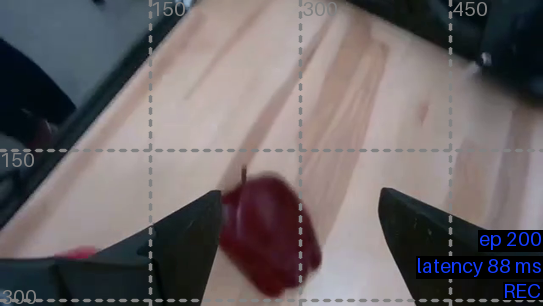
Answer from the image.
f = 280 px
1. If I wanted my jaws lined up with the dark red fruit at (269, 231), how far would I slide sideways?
13 millimetres left
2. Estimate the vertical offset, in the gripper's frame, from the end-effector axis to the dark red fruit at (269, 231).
67 millimetres down
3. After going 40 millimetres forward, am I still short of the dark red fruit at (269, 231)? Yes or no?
Yes
